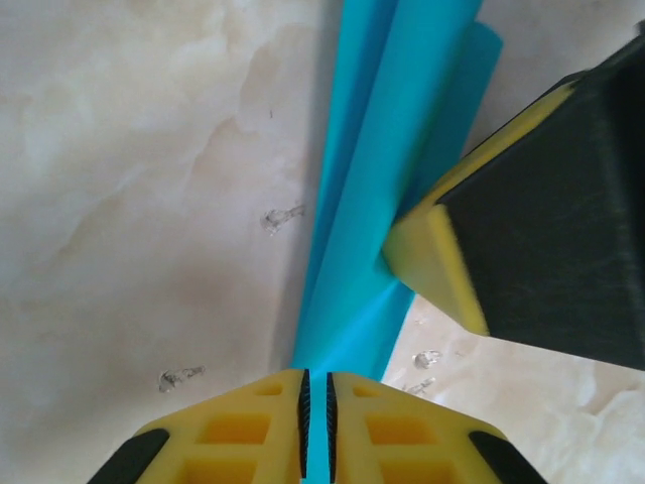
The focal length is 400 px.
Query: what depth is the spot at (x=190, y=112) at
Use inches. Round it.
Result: 4
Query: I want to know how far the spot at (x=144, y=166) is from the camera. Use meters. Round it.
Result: 0.10
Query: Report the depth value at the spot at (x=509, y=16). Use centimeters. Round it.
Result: 14
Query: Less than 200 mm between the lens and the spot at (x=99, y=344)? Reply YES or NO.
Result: YES.
